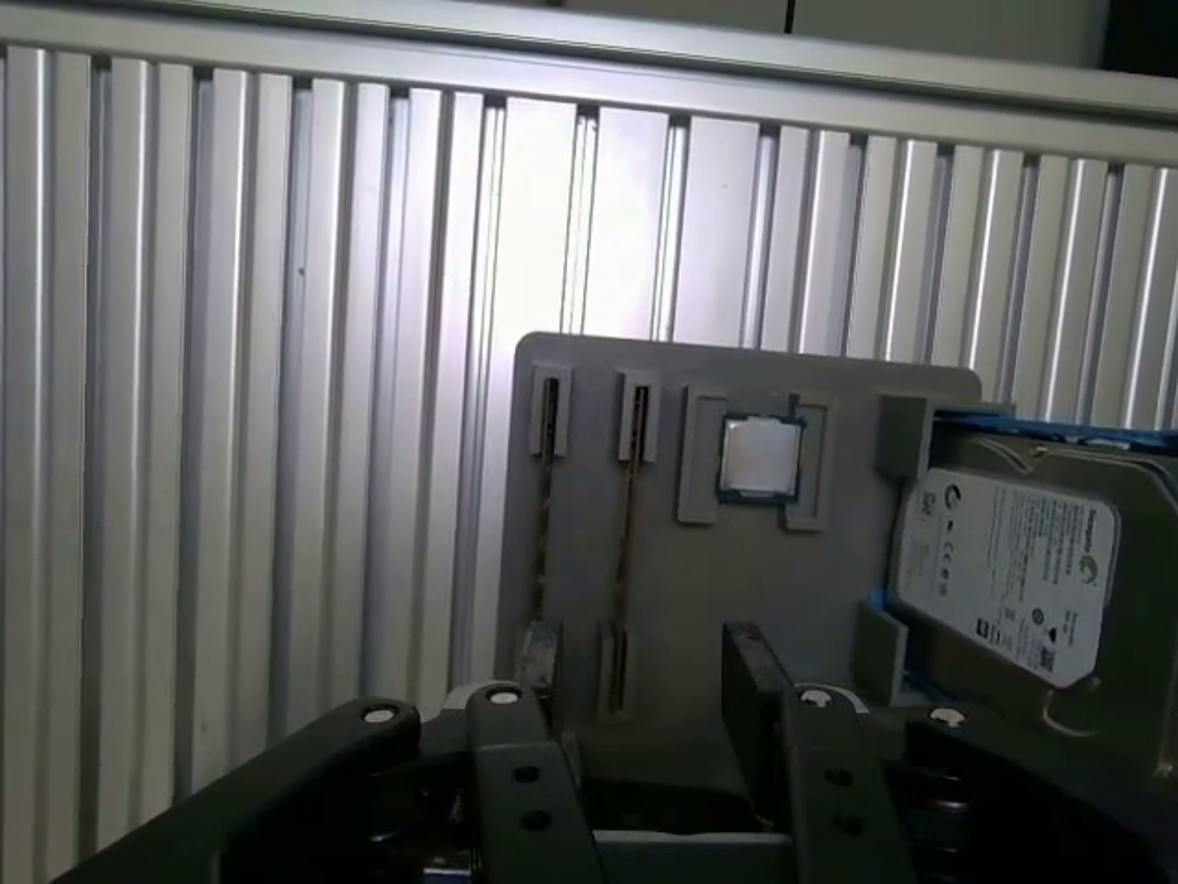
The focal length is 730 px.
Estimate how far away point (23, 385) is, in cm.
30.2
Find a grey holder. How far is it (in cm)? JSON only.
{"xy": [838, 395], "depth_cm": 31.3}
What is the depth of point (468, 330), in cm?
31.0
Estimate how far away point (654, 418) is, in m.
0.29
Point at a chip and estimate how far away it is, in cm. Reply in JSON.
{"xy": [759, 459], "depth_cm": 30.3}
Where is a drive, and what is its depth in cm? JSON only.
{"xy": [1004, 577], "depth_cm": 24.4}
